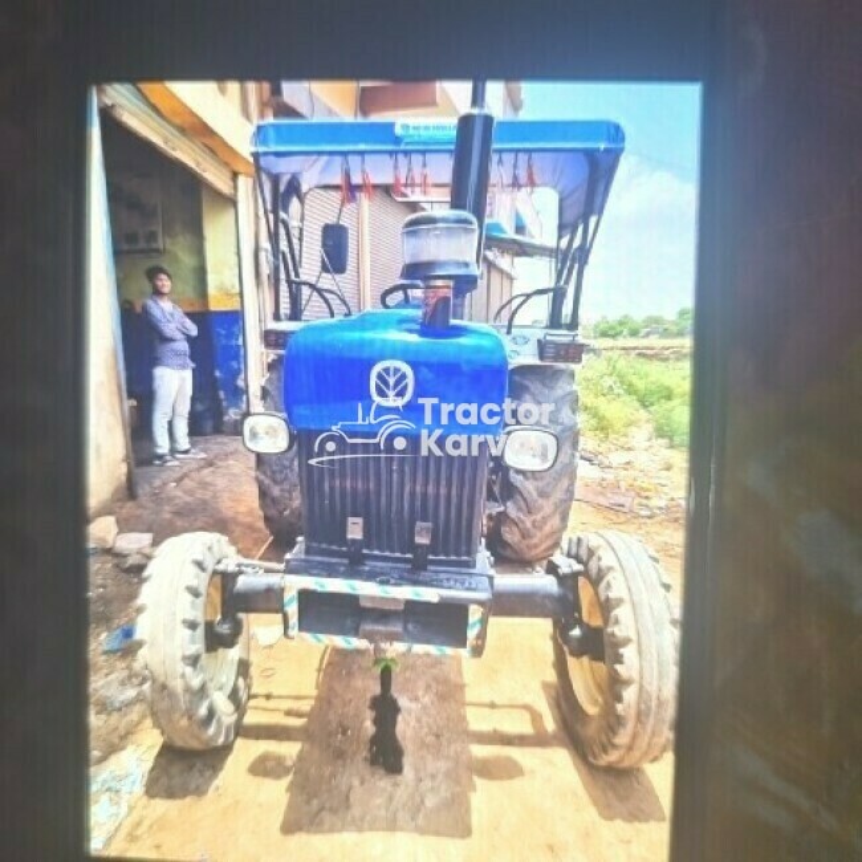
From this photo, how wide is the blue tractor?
1.66 metres.

